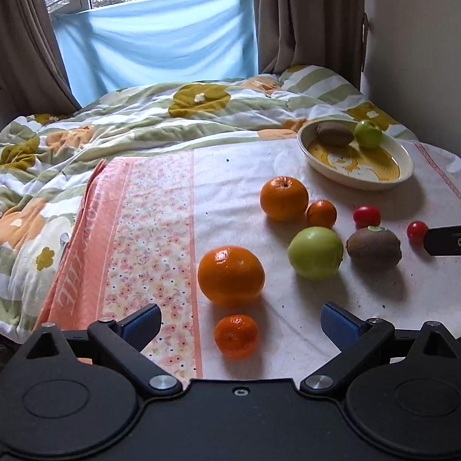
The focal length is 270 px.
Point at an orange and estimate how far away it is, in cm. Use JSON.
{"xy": [230, 272], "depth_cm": 22.5}
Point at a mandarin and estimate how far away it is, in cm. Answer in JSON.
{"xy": [236, 333], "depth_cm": 20.9}
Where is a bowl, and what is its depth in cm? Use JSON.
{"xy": [307, 133], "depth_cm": 42.1}
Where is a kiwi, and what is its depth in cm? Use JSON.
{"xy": [374, 248], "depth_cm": 25.0}
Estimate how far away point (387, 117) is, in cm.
82.9
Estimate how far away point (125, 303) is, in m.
0.264
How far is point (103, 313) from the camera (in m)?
0.256
